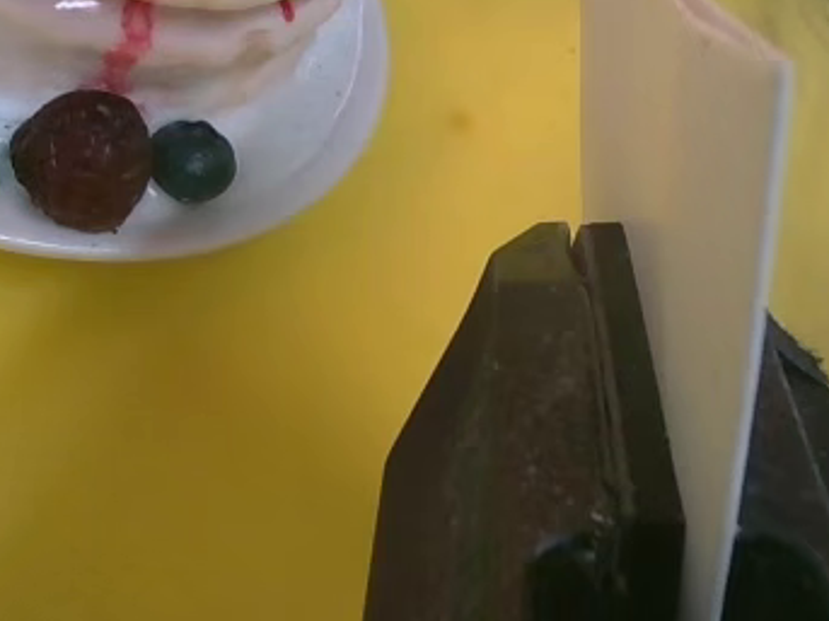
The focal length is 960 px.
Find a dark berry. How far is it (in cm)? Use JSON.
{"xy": [85, 151], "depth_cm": 12.4}
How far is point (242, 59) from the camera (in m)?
0.142
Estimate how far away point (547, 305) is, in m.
0.071
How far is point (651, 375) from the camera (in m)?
0.066
